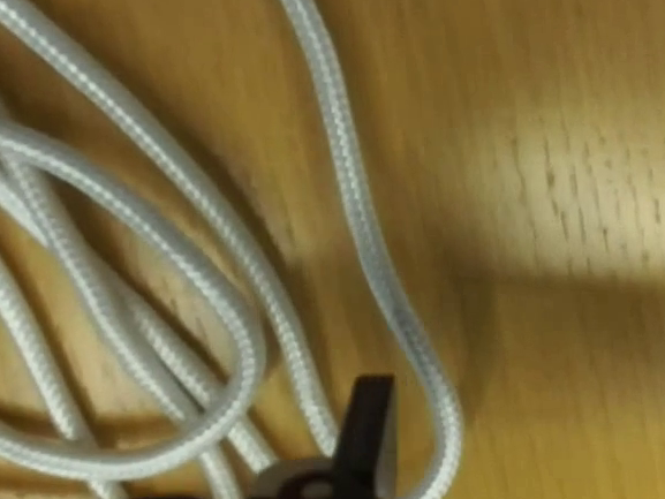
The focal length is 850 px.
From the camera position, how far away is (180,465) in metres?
0.19

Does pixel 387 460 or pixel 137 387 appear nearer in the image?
pixel 387 460

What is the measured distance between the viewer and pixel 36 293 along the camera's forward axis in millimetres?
194

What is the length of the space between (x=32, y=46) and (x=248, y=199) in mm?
50

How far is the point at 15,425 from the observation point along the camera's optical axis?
20.0 cm

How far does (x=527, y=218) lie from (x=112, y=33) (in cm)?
9.5

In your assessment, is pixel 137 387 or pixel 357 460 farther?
pixel 137 387

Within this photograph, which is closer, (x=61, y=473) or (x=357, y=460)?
(x=357, y=460)

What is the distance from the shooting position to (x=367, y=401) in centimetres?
14.1

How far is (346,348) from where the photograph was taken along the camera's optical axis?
0.635 ft

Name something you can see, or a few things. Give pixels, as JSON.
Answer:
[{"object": "string", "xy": [40, 150]}]

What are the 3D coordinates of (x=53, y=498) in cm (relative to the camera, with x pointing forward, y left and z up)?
(20.2, 6.2, -5.7)

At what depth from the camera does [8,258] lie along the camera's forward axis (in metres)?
0.19

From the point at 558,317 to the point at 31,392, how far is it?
0.12m

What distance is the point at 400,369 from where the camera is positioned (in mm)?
194

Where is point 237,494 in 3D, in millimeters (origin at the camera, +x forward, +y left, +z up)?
(198, 21, -57)

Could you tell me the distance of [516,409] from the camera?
0.19 metres

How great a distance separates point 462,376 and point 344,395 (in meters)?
0.03
